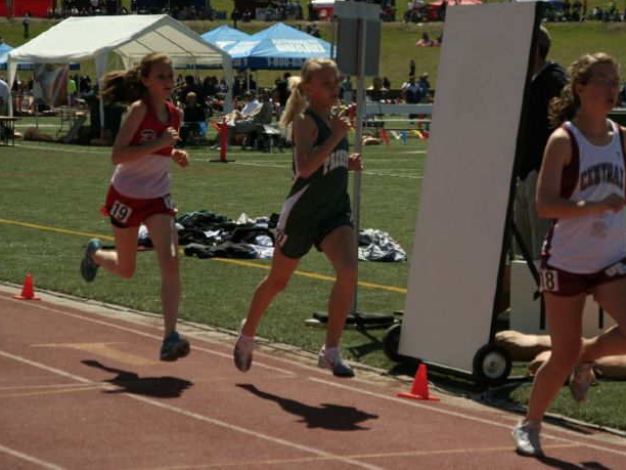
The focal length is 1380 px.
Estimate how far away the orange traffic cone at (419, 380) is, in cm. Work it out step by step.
Endpoints: (398, 396), (434, 396)
True size ≈ 20.7 cm
Apparent size = 434 − 398 = 36 px
Distance = focal length × true size / apparent size = 1380 × 20.7 / 36 = 793.5 cm
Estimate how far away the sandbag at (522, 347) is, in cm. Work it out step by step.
Endpoints: (494, 340), (550, 347)
True size ≈ 36.4 cm
Apparent size = √((550 − 494)² + (347 − 340)²) = 56 px
Distance = focal length × true size / apparent size = 1380 × 36.4 / 56 = 897.0 cm
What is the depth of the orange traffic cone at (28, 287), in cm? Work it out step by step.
Endpoints: (28, 273), (28, 300)
True size ≈ 21.5 cm
Apparent size = 300 − 273 = 27 px
Distance = focal length × true size / apparent size = 1380 × 21.5 / 27 = 1098.9 cm
